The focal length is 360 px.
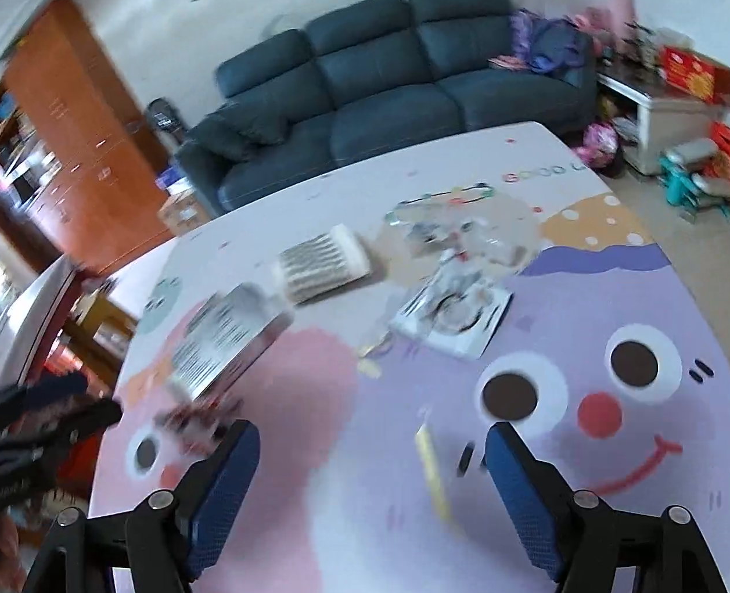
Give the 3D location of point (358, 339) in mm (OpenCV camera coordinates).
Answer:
(-6, 36, 300)

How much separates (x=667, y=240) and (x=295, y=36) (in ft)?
7.069

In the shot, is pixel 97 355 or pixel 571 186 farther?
pixel 97 355

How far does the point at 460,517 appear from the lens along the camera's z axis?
0.183 meters

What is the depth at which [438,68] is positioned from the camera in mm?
1686

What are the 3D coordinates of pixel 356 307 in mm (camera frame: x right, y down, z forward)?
(-8, 10, 326)

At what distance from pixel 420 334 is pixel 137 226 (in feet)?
9.296

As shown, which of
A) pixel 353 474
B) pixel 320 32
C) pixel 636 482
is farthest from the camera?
pixel 320 32

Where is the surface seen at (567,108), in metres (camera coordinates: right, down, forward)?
(0.937, -0.915, 1.300)

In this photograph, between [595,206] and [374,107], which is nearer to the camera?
[595,206]

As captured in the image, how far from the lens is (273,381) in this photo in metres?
0.298

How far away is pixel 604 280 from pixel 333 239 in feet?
0.882

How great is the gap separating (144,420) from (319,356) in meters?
0.229

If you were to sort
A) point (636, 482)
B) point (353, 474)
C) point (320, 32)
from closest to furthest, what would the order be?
point (636, 482), point (353, 474), point (320, 32)

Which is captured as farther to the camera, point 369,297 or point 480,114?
point 480,114

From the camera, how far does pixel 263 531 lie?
21.2cm

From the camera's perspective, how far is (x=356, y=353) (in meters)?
0.291

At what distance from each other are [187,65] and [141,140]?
609mm

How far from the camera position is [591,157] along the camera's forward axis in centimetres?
127.0

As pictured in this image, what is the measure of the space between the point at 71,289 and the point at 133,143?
4.743 ft

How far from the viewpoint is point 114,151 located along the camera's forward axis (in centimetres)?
188.2

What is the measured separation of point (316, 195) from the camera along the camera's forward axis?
50.5 cm

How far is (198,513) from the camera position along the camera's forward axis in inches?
2.48
